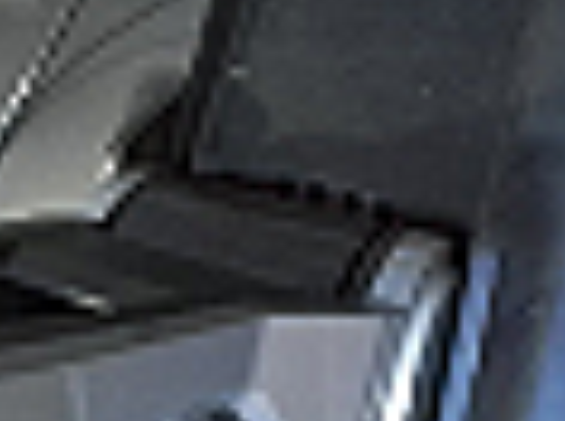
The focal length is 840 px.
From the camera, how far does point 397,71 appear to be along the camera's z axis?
0.485 metres

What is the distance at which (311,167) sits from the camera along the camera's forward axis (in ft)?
1.614

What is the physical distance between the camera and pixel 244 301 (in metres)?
0.297

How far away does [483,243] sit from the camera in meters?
0.385

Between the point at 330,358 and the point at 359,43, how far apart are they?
9.49 inches

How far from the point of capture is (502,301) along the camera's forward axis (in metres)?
0.421

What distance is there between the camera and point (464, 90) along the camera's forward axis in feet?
1.535

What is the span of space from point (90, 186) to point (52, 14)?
12.6 cm

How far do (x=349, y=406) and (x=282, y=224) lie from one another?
96mm

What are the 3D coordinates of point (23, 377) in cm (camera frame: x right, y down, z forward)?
(-5.8, 3.7, 18.8)

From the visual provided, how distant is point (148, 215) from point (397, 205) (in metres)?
0.142

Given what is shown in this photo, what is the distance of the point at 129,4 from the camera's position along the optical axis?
1.733 ft

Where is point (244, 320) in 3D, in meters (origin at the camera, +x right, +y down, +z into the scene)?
(-0.013, 0.035, 0.273)

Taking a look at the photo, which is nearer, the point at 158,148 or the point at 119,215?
the point at 119,215

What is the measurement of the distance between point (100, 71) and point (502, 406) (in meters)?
0.310

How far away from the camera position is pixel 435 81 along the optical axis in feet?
1.557

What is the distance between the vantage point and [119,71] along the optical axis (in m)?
0.525

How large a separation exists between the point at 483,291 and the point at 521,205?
6.1 centimetres

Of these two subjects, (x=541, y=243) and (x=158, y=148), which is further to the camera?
(x=158, y=148)

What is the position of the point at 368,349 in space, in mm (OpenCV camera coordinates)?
(33, 53, 335)
